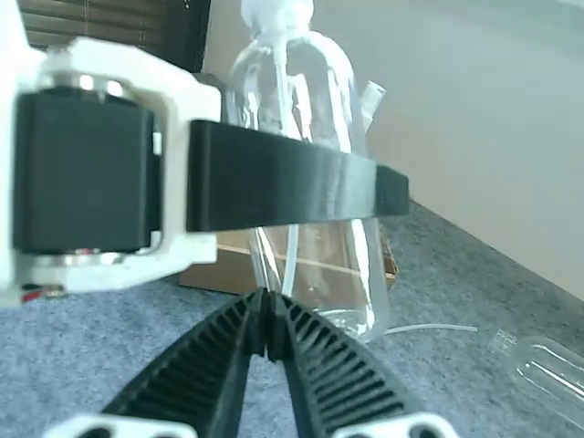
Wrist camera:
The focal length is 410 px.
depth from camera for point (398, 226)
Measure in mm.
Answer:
Point (398, 226) sits about 450 mm away.
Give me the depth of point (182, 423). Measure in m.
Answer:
The camera is 0.077 m from point (182, 423).
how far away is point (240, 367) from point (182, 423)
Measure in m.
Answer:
About 0.023 m apart.
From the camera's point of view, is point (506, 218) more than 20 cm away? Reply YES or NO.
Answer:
YES
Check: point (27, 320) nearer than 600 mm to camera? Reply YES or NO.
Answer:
YES
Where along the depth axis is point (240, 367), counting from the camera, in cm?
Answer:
I'd estimate 9.9 cm.
